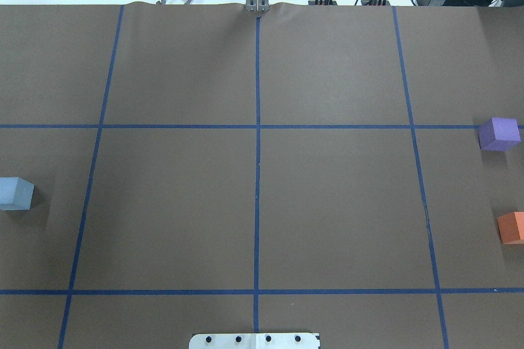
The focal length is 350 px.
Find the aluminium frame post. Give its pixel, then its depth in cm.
(257, 0), 98.6 cm
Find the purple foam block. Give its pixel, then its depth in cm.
(494, 134), 83.8 cm
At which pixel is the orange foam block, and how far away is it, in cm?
(514, 228), 76.4 cm
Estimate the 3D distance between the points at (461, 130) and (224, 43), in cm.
68.0
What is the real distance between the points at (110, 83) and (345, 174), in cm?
66.3
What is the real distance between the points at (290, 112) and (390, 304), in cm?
51.4
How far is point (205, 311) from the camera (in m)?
0.742
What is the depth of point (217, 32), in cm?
101.0
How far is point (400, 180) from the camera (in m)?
0.856
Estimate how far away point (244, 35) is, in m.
1.005
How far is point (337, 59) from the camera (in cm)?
97.8
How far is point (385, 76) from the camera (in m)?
0.965
